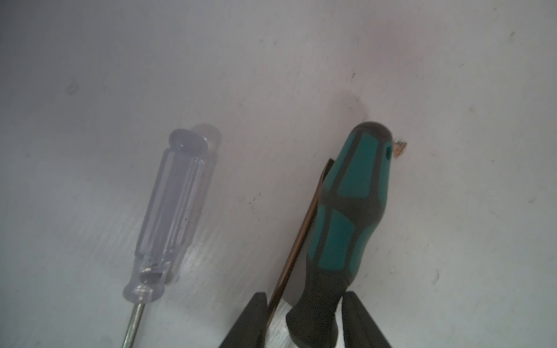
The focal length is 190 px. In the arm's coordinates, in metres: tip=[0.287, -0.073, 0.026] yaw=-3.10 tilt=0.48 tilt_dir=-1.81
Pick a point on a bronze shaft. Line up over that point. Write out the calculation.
Bronze shaft: at (301, 229)
Spot straight below the gripper: (288, 281)
Gap right in the image ≈ 0.007 m
Gap up in the image ≈ 0.027 m
Image right, in the arm's axes = (cos(yaw), sin(yaw)) = (cos(-3.10), sin(-3.10)) = (-0.999, -0.042)
Image up, in the arm's axes = (-sin(yaw), cos(yaw)) = (0.042, -0.999)
Move = gap right * image right + gap up * image up = 0.007 * (-0.999, -0.042) + 0.027 * (0.042, -0.999) = (-0.006, -0.027) m
Goal = tip + move = (0.287, -0.073) + (-0.006, -0.027) = (0.281, -0.100) m
Length of the move = sqrt((-0.006)^2 + (-0.027)^2) = 0.028 m
Lined up before moving (within 0.02 m)? 0.028 >= 0.02, so no
